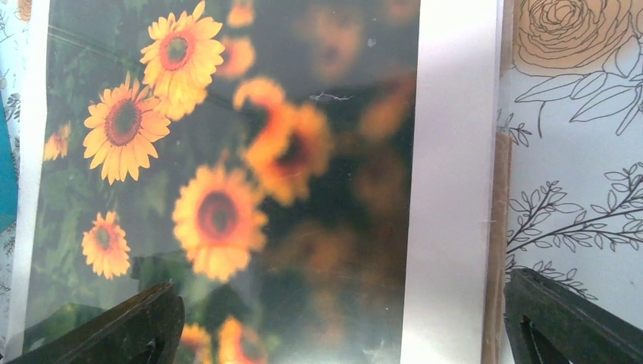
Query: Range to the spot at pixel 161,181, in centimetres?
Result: 18.3 cm
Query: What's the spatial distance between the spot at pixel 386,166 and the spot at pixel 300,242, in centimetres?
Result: 5.0 cm
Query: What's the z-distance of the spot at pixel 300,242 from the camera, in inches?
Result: 5.7 in
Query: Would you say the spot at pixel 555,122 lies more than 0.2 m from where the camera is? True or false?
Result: false
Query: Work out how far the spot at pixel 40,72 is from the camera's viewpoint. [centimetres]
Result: 24.4 cm
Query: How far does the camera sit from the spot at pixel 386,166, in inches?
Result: 5.1 in
